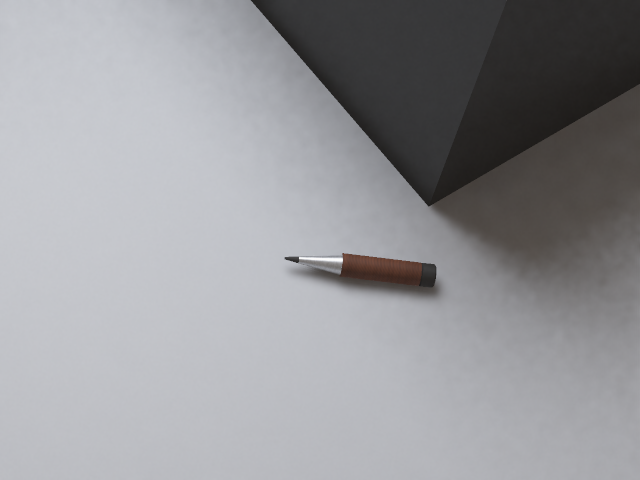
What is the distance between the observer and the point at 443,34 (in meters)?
0.80

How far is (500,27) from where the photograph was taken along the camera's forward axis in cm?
75.3

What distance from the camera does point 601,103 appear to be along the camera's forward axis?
3.216ft

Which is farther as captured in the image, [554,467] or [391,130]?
[391,130]

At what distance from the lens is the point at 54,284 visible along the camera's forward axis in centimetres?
84.4

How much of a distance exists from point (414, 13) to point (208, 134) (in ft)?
0.63

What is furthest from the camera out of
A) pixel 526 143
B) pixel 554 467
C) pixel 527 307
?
pixel 526 143

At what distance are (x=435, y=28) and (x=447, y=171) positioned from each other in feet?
0.39

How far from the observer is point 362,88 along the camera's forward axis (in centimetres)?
91.4

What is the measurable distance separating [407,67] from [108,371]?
0.28 metres

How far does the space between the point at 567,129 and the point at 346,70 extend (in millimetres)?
180

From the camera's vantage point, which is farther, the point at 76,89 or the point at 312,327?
the point at 76,89

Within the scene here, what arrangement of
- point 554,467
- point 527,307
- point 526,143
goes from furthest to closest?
1. point 526,143
2. point 527,307
3. point 554,467

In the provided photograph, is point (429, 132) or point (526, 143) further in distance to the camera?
point (526, 143)

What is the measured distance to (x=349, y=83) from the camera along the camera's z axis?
0.93 metres

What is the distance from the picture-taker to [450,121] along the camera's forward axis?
83.9 cm

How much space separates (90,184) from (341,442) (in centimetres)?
25.3

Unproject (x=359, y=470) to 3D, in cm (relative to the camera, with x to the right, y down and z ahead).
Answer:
(2.5, 14.5, 80.5)

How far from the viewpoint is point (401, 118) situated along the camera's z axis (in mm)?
889

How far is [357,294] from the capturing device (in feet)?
2.86

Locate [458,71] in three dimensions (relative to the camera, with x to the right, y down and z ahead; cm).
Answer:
(8.7, -10.6, 80.3)

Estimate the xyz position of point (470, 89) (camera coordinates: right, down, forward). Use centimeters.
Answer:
(9.5, -9.5, 80.2)

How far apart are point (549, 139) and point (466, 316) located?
0.564ft
